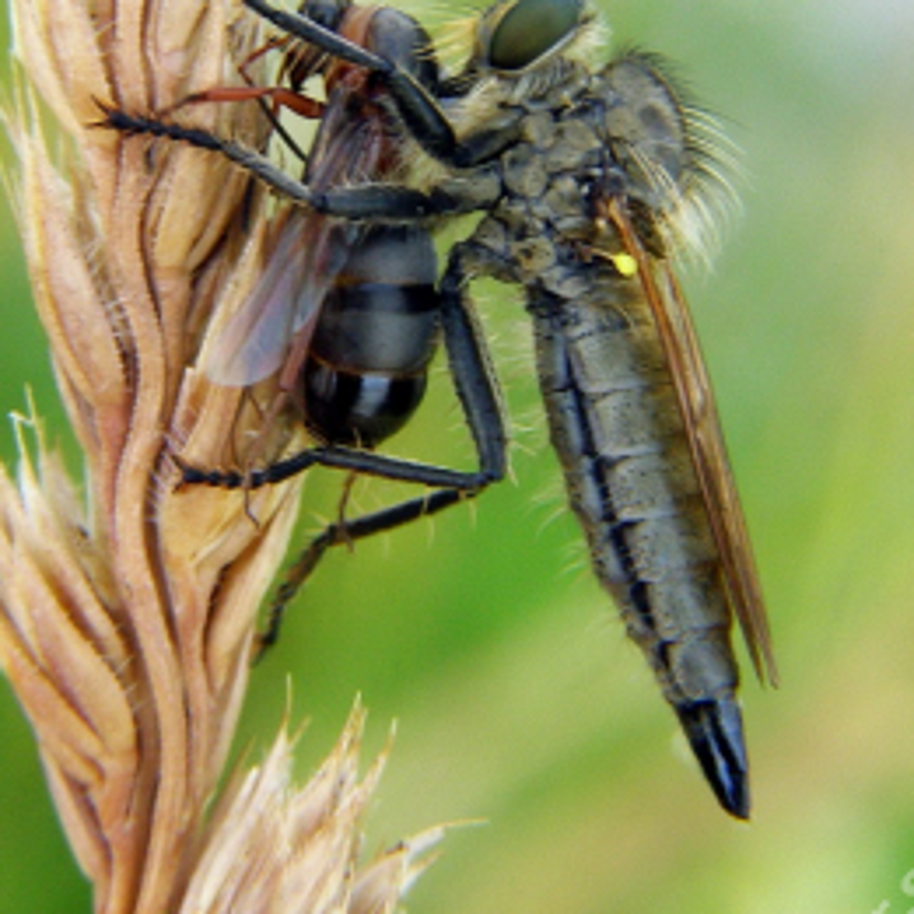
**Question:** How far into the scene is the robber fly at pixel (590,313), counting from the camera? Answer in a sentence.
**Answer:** The robber fly at pixel (590,313) lies at roughly 1.6 inches from the camera.

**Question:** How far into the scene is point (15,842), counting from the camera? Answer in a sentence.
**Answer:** Point (15,842) lies at roughly 1.2 inches from the camera.

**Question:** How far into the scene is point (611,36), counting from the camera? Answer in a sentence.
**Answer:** Point (611,36) lies at roughly 1.6 inches from the camera.

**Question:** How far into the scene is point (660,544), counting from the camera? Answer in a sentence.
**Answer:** Point (660,544) lies at roughly 1.5 inches from the camera.

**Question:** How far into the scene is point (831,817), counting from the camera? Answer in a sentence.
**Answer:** Point (831,817) lies at roughly 1.3 inches from the camera.

